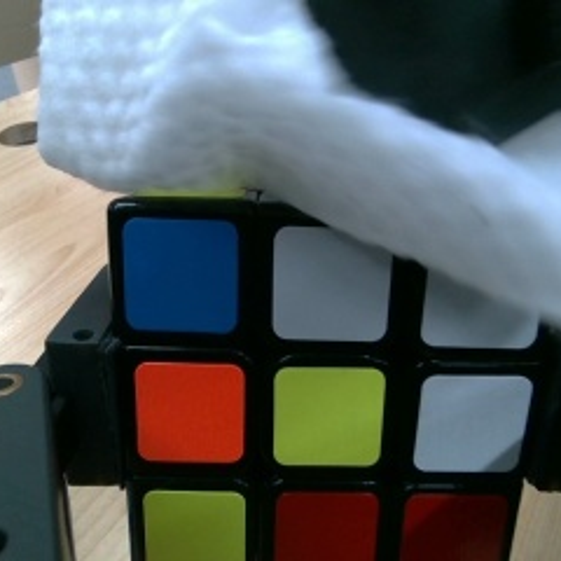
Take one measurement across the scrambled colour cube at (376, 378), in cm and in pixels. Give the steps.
Real size ≈ 6.3 cm
Edge pixels: (111, 378), (541, 378)
Size in pixels = 541 - 111 = 430 px
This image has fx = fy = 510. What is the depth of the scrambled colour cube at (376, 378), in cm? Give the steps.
Depth = focal length * real size / size in pixels = 510 * 6.3 / 430 = 7.5 cm
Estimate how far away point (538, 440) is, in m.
0.076
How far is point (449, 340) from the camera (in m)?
0.073
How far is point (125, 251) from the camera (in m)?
0.074
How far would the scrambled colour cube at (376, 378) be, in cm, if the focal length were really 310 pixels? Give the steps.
Depth = focal length * real size / size in pixels = 310 * 6.3 / 430 = 4.5 cm
